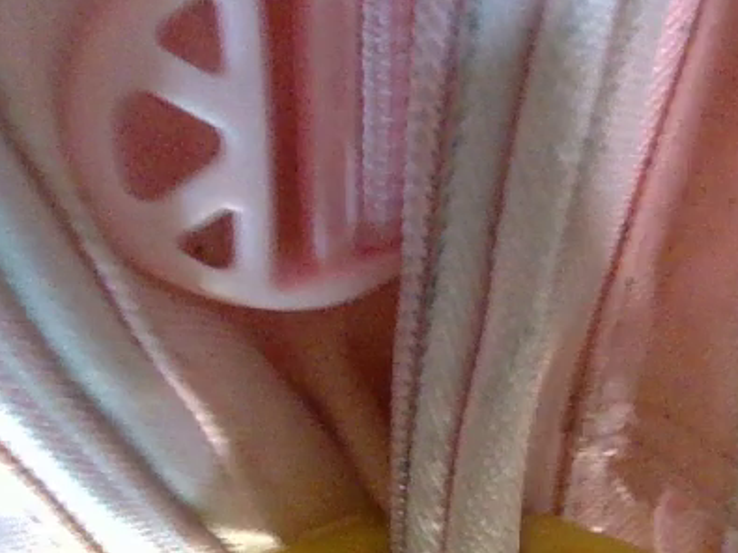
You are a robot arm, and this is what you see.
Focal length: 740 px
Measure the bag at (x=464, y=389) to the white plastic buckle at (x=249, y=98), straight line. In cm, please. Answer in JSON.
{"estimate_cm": 3.7}
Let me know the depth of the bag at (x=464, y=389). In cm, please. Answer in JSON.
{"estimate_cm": 7.9}
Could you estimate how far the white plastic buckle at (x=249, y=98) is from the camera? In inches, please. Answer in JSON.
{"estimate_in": 3.0}
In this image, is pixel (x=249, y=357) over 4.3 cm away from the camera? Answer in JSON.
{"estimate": true}
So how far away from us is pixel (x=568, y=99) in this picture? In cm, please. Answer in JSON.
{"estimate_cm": 7.1}
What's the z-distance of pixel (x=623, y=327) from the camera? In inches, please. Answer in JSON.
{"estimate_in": 3.7}
